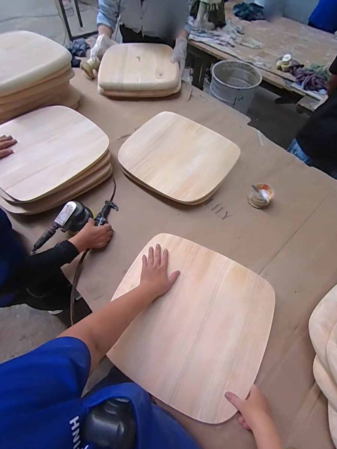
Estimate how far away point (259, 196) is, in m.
0.815
